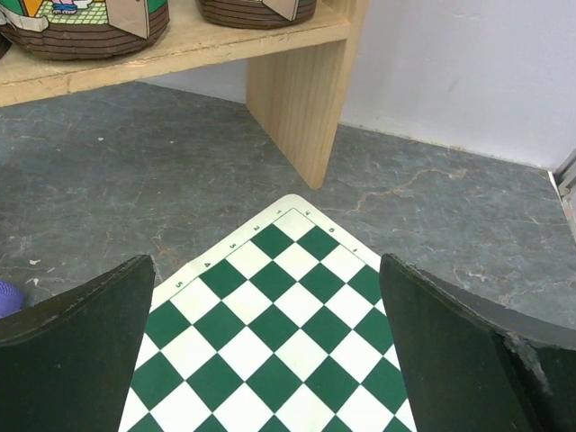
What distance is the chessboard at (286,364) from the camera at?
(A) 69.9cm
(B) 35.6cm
B
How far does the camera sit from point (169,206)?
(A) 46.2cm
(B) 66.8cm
A
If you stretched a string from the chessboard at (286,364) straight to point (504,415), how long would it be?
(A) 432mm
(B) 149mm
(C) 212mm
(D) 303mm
D
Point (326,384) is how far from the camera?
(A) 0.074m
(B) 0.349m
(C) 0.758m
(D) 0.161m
B
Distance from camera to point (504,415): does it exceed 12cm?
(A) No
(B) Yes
A
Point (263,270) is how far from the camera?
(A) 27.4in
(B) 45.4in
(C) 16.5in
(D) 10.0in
C
